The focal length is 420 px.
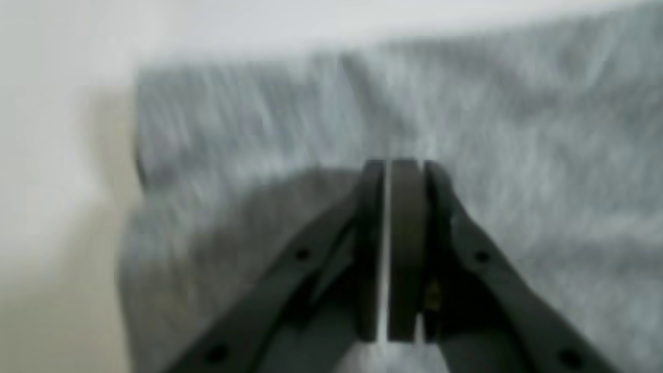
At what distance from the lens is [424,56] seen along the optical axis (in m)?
0.139

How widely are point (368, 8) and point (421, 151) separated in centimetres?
5.1

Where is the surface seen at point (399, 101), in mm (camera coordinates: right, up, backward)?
(22, 27, -138)

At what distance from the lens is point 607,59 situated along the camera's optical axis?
13.2 cm

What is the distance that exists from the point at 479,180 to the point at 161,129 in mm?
101

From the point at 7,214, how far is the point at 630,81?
202 mm

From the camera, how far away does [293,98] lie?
14.2 centimetres

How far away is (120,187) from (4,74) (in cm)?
5.3

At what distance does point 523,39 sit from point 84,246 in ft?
0.500

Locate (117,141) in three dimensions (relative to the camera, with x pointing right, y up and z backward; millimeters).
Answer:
(-65, 13, -143)

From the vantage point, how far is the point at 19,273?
138mm

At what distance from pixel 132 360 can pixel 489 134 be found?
129 mm

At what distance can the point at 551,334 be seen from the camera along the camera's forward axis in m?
0.060

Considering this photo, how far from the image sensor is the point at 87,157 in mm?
142

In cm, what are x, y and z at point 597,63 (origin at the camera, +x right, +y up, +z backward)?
(8.9, 4.1, -13.2)

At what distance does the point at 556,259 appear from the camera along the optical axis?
0.374 feet

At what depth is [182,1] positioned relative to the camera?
150 mm

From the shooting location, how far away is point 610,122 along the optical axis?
0.130 m
